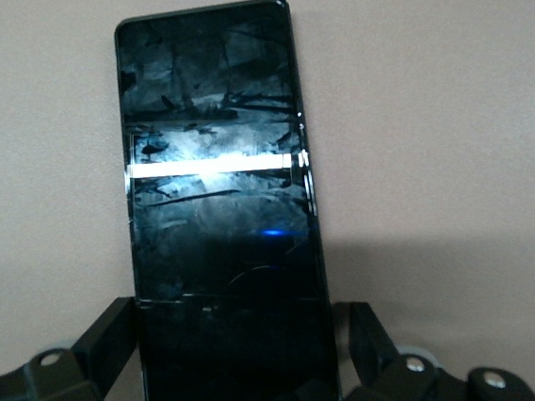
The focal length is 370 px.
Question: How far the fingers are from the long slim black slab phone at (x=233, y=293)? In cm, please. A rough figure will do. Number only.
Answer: 3

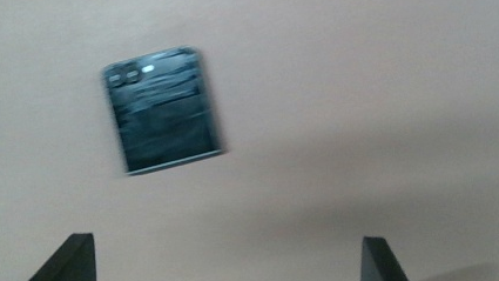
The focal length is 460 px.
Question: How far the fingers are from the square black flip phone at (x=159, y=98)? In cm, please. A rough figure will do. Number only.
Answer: 20

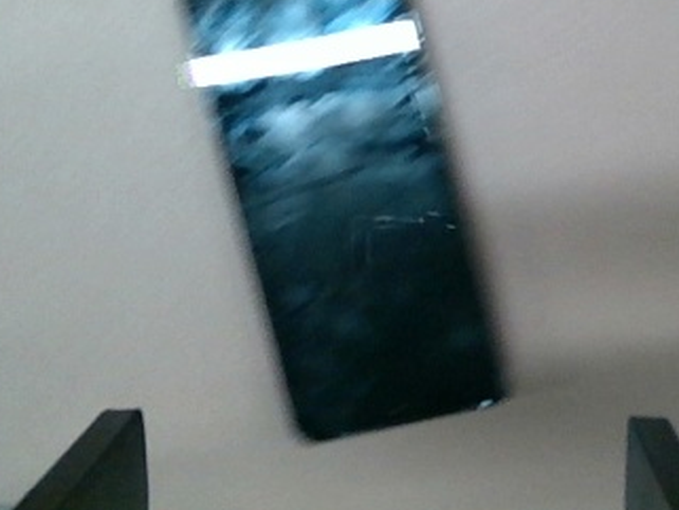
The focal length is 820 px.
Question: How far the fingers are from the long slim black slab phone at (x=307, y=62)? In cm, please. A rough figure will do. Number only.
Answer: 14

